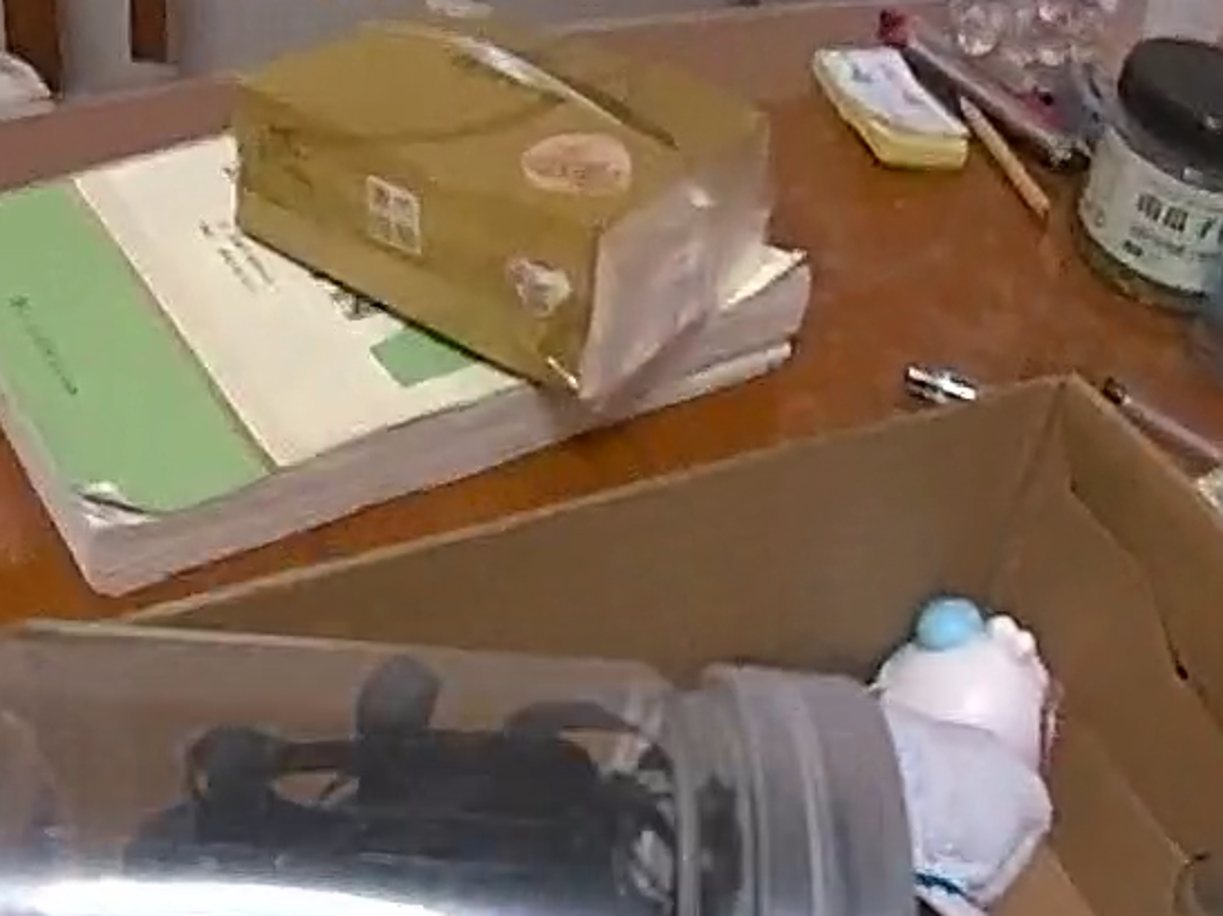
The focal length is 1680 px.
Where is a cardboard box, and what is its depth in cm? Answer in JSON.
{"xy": [554, 198], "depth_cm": 42.7}
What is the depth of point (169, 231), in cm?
51.6
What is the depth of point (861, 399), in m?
0.512
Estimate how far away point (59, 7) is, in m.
1.086
